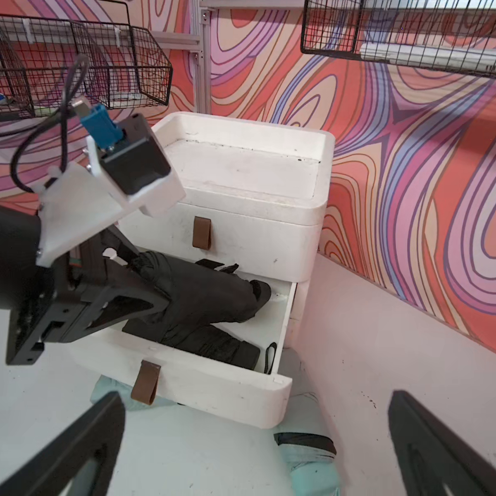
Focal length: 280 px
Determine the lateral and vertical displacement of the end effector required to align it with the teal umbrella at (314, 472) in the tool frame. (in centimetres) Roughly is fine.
right 6 centimetres and down 24 centimetres
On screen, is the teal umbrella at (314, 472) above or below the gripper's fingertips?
below
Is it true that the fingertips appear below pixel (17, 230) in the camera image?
yes
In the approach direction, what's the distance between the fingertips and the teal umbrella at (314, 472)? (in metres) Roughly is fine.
roughly 0.10 metres
